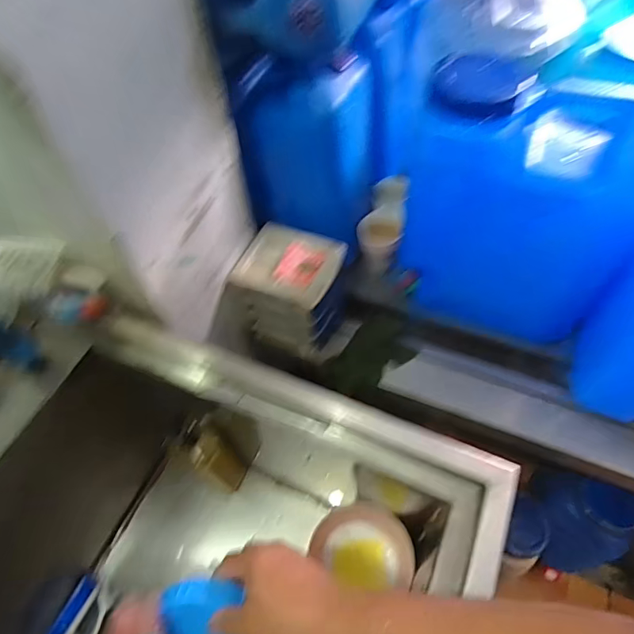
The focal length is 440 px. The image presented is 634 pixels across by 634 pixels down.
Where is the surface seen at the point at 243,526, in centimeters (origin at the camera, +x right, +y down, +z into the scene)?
(-13.4, 38.4, 81.2)

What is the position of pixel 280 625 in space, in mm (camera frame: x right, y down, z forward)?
(-29, 245, 352)

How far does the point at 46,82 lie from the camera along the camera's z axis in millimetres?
399

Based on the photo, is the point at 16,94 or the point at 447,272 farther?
the point at 447,272

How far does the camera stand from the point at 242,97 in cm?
73.3

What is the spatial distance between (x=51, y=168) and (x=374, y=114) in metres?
0.581

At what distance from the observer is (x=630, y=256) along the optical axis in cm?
65.4

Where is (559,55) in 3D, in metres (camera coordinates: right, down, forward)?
(0.421, -0.454, 0.772)

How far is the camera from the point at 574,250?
2.234 feet

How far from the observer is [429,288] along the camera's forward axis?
0.819 m

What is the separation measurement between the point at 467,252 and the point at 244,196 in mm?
380

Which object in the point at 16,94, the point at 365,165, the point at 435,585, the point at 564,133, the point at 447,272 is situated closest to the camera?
the point at 16,94

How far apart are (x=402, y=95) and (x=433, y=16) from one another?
0.139 m

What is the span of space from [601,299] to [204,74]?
687 mm

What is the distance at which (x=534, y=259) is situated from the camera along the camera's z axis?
712 mm

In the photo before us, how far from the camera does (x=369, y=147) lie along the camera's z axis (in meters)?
0.846

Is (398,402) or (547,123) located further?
(398,402)

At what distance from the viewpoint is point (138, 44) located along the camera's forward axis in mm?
480

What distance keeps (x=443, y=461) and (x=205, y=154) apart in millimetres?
497

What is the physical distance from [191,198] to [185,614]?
19.10 inches

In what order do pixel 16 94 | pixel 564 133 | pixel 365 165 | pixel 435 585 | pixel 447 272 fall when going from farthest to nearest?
pixel 365 165 > pixel 447 272 > pixel 564 133 > pixel 435 585 > pixel 16 94

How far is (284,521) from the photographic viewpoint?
82.0 cm

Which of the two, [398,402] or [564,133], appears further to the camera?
[398,402]
